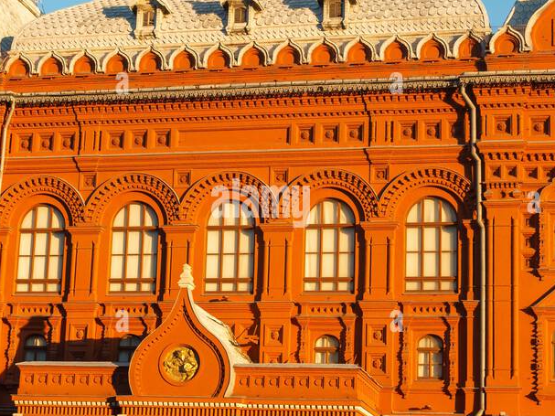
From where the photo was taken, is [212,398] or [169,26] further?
[169,26]

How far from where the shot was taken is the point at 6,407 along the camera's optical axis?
39.3 meters

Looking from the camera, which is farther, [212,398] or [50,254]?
[50,254]

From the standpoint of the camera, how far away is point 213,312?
3908cm

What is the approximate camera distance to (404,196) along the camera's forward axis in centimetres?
3899

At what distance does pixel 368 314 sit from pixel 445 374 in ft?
9.63

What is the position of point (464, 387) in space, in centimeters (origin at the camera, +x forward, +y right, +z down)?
(3693, 553, 529)

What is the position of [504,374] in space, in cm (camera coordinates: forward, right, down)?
(3671, 665, 488)

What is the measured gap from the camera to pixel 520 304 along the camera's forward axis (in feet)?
123

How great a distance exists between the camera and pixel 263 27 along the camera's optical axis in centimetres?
4229

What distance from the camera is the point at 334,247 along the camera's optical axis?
129 ft

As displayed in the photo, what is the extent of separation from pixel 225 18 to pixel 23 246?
10333 mm

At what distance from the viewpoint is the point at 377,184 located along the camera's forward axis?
3915 centimetres

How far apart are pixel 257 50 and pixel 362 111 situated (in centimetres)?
419

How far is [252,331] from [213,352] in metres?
3.51

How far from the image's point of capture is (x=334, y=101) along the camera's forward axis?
3971 centimetres

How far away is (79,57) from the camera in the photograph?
4218 centimetres

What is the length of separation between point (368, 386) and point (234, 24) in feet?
44.6

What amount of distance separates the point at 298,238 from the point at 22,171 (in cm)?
970

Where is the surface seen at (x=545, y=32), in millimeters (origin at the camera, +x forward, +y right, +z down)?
(38985, 8266, -5413)
